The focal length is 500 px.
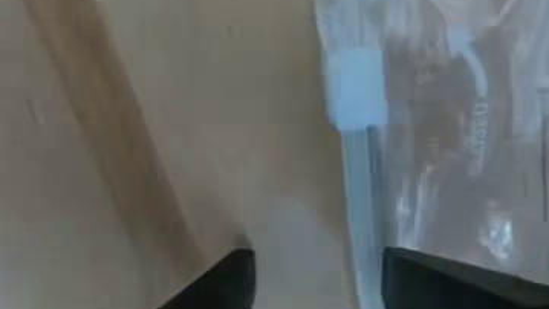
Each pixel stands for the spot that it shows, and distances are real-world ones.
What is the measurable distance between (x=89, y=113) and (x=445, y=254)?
0.260 ft

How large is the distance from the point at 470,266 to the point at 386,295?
21 mm

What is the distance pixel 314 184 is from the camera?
0.097m

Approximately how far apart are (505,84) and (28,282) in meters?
0.100

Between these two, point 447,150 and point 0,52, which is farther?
point 447,150

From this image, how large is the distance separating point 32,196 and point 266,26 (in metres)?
0.051

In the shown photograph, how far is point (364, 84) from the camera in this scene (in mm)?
91

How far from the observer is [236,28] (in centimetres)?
8.3

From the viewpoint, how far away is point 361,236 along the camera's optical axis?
10.3 centimetres

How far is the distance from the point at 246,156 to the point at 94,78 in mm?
30

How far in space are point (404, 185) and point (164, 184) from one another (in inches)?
1.88

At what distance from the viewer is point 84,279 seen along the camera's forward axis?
0.314ft

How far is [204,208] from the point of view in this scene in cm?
9.5

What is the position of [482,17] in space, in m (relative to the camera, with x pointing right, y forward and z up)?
(0.037, 0.090, 0.024)

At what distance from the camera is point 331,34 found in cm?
8.6

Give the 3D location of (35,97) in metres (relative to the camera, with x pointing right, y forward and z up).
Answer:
(-0.039, 0.082, 0.009)

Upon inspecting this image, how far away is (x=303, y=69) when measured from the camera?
0.088 meters

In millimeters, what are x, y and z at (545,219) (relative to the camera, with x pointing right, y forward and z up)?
(60, 110, -15)

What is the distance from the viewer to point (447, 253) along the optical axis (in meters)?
0.109
